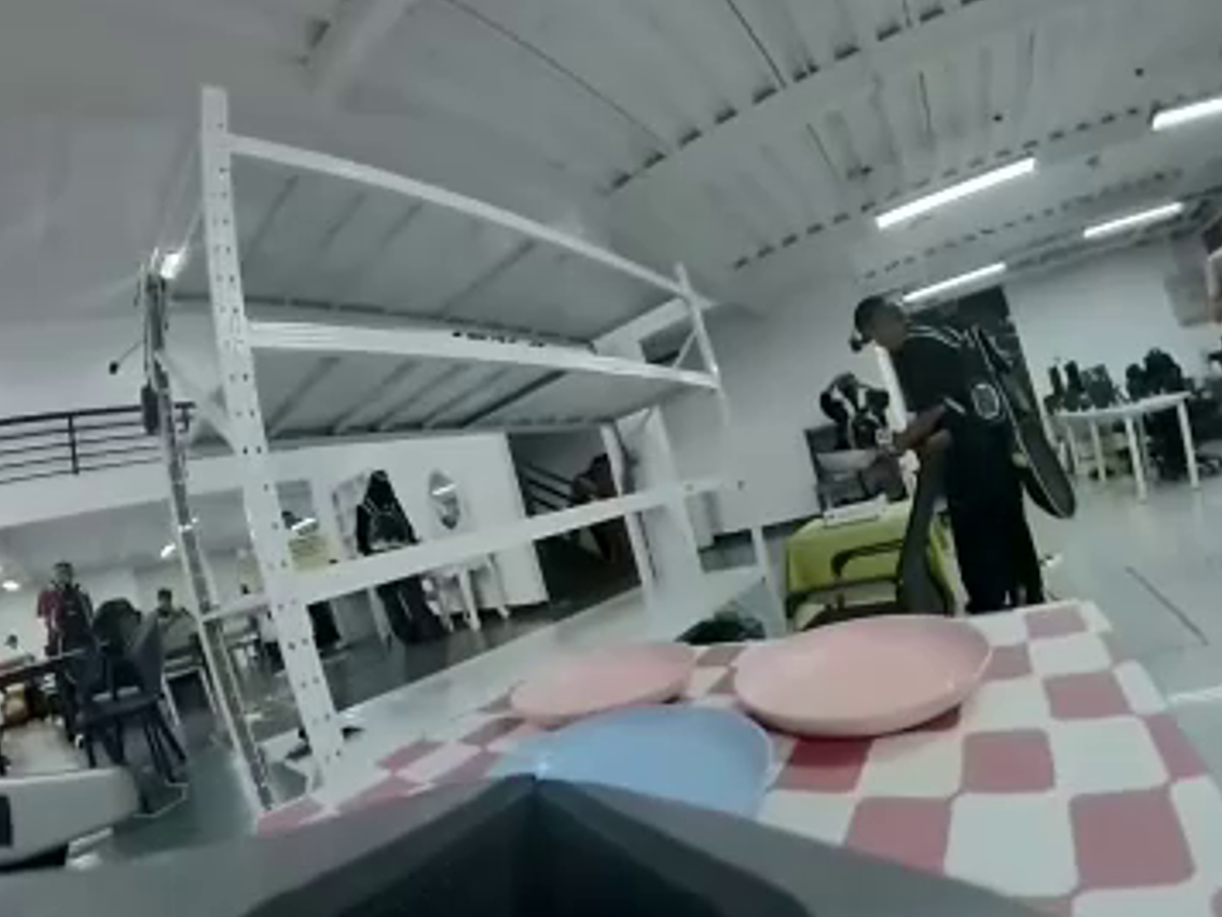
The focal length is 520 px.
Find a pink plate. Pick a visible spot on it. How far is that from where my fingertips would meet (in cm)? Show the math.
Where the fingertips would meet: at (512, 776), depth ≈ 10.7 cm
Pink plate: at (609, 678), depth ≈ 72.5 cm
Ahead = object depth - fingertip depth = 72.5 - 10.7 = 61.8 cm
Right of the fingertips ≈ 10.0 cm
Down from the fingertips ≈ 15.6 cm
Straight-line distance = sqrt(ahead^2 + right^2 + down^2) = sqrt(61.8^2 + 10.0^2 + 15.6^2) = 64.5 cm
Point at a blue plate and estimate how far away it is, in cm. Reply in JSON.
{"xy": [705, 757], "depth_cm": 41.8}
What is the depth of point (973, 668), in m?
0.378
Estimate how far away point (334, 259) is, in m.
1.236
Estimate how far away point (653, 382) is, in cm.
179.0
